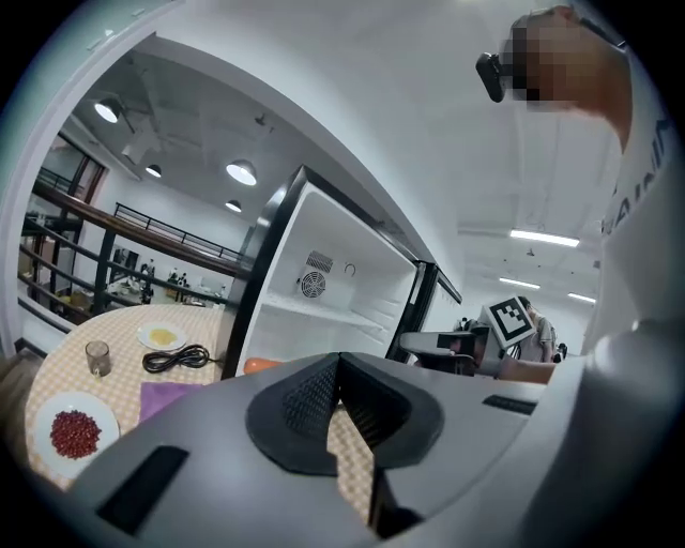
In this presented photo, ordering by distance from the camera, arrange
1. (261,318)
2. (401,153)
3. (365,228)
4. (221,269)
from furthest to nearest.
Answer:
1. (401,153)
2. (221,269)
3. (261,318)
4. (365,228)

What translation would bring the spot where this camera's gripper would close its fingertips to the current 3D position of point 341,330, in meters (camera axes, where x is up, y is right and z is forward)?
(-0.148, -0.006, 0.453)

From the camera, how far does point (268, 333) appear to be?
0.421 metres

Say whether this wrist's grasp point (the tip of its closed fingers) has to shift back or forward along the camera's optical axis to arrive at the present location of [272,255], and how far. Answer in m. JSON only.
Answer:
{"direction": "forward", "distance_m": 0.090}

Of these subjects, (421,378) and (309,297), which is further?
(309,297)

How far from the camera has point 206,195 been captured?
3.140 m

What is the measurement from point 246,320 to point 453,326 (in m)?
0.747

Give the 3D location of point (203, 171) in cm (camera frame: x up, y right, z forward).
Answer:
(225.1, -300.8, 253.8)

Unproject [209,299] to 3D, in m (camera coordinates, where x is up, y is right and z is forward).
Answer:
(-0.139, -0.738, 0.752)

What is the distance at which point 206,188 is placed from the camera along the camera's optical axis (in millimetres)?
3017

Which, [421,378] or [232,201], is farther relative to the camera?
[232,201]

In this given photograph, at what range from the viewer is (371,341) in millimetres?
465

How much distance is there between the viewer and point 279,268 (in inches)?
15.84

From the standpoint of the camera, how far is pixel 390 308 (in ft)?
1.477

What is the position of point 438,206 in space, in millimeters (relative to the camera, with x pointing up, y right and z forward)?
(1046, 1480, 2148)

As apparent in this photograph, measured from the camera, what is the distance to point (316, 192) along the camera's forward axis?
0.716 feet

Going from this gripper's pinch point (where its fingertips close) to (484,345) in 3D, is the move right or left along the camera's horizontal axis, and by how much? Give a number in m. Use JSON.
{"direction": "right", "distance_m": 0.167}

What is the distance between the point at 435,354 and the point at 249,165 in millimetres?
2735

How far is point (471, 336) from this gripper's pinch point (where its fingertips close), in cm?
17.2

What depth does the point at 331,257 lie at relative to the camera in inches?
19.01

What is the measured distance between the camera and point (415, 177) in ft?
5.540

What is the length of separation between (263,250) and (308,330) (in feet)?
1.213

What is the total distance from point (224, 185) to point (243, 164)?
203.3 centimetres

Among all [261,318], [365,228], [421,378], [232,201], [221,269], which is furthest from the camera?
[232,201]

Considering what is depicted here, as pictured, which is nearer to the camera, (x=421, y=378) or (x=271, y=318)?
(x=421, y=378)

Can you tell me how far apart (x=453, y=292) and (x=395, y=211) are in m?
1.411

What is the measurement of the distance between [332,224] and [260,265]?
0.161 m
